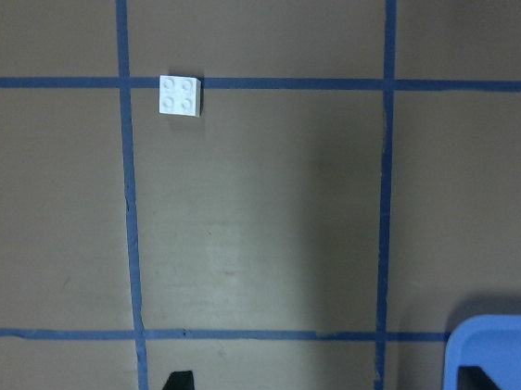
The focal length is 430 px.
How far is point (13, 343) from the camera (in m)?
0.435
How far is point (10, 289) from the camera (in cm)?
42.5
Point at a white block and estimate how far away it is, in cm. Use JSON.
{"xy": [178, 92], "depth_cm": 37.6}
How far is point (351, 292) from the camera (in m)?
0.423
